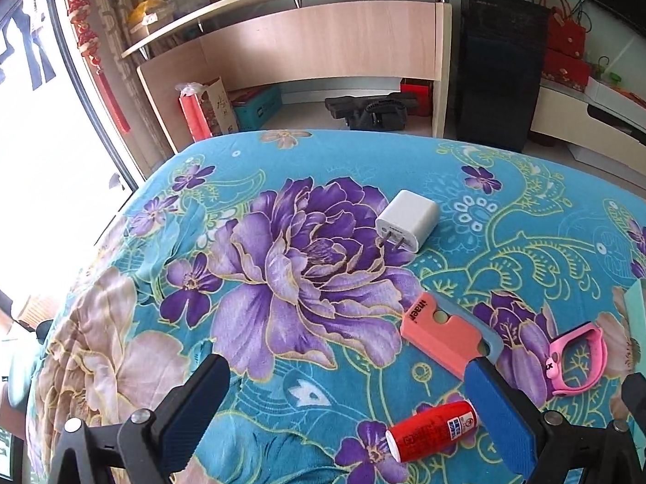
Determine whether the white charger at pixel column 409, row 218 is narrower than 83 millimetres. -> Yes.
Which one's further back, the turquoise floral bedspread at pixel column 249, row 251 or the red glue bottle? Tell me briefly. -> The turquoise floral bedspread lies farther out.
